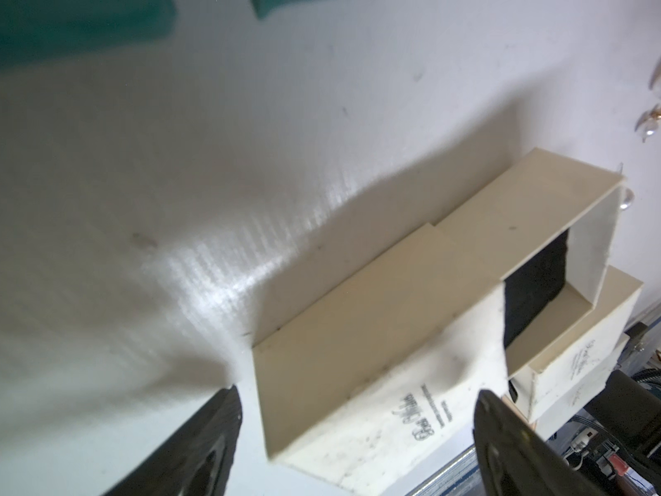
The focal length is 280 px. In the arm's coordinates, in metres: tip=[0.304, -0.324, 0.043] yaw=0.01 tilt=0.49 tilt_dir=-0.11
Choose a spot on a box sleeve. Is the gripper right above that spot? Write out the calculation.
Box sleeve: at (346, 342)
Where the gripper would land: (354, 401)
Gap right in the image ≈ -0.002 m
Gap up in the image ≈ 0.024 m
Image right, in the arm's axes = (cos(yaw), sin(yaw)) = (cos(0.01), sin(0.01)) = (1.000, 0.010)
Image up, in the arm's axes = (-sin(yaw), cos(yaw)) = (-0.010, 1.000)
Move = gap right × image right + gap up × image up = -0.002 × (1.000, 0.010) + 0.024 × (-0.010, 1.000) = (-0.002, 0.024) m
Goal = tip + move = (0.304, -0.324) + (-0.002, 0.024) = (0.302, -0.300) m
Distance to move = √((-0.002)² + 0.024²) = 0.024 m
Lined up (within 0.02 m)? 0.024 ≥ 0.02, so no
